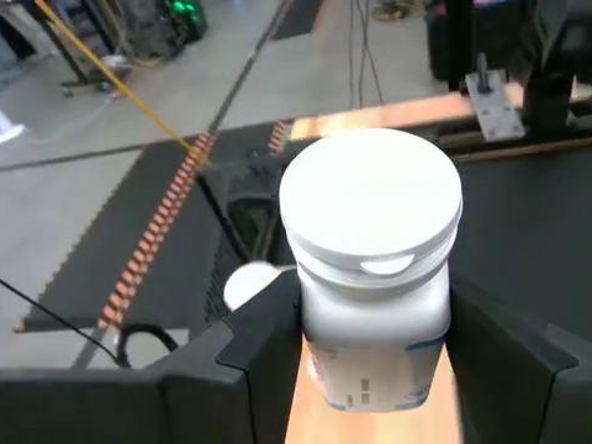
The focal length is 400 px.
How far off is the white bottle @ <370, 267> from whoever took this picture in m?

About 0.07 meters from the camera.

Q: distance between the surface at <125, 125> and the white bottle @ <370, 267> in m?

I'd say 3.59 meters.

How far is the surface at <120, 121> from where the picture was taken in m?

Roughly 3.40 meters from the viewpoint.

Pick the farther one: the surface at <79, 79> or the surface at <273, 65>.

It's the surface at <79, 79>.

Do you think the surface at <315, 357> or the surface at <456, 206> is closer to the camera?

Going with the surface at <456, 206>.

